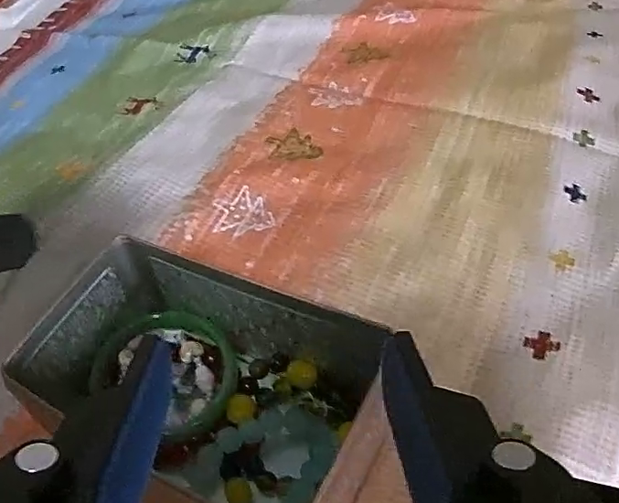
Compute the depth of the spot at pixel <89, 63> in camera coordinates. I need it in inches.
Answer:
It's about 19.2 inches away.
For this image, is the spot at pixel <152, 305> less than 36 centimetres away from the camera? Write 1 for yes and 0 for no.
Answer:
1
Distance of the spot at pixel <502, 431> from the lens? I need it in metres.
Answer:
The camera is 0.241 metres from the spot at pixel <502, 431>.
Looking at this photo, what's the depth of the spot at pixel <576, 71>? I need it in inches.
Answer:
Approximately 16.4 inches.
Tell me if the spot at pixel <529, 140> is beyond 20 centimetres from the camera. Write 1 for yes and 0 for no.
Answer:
1
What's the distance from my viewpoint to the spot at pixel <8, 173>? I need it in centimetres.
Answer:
Its depth is about 39.1 centimetres.
